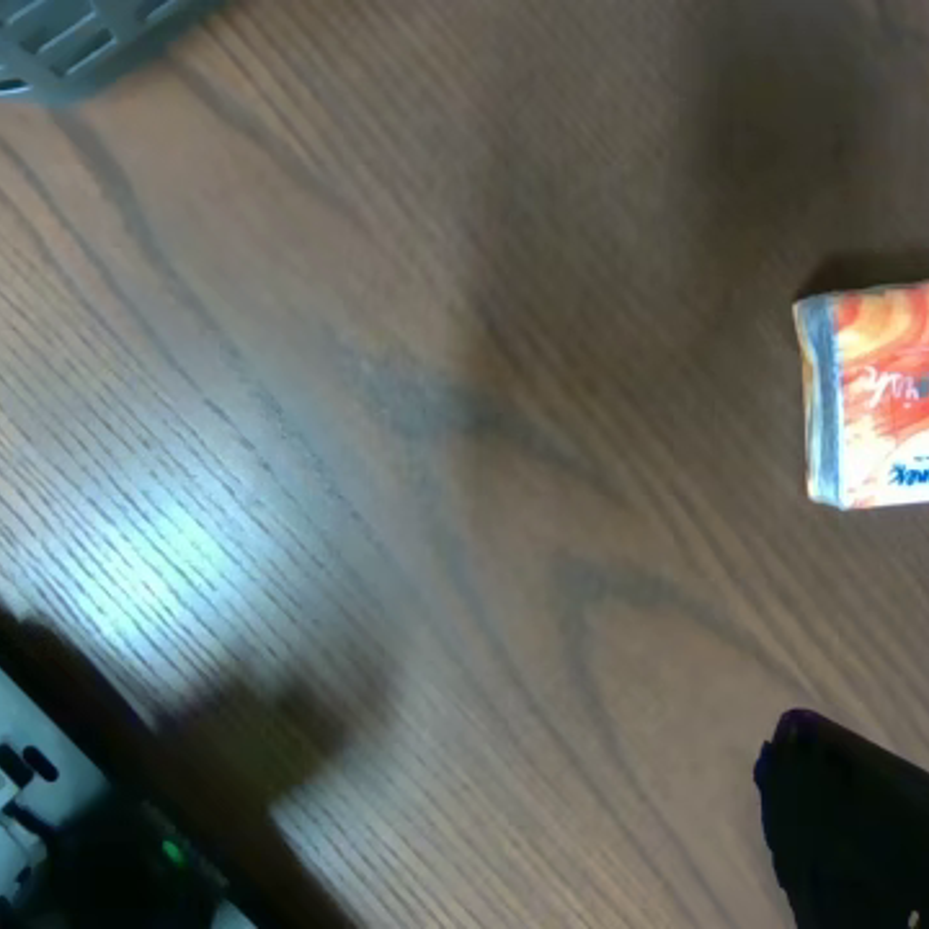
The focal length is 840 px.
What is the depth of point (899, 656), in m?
0.310
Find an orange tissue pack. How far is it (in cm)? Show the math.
Location: (891, 339)
Edge pixels: (885, 291), (904, 502)
Apparent size = sqrt((904 - 885)^2 + (502 - 291)^2) = 212 px
Physical size ≈ 7.0 cm
Distance from the camera = focal length * physical size / apparent size = 840 * 7.0 / 212 = 27.7 cm
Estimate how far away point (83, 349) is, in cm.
31.5
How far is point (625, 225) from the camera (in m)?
0.303
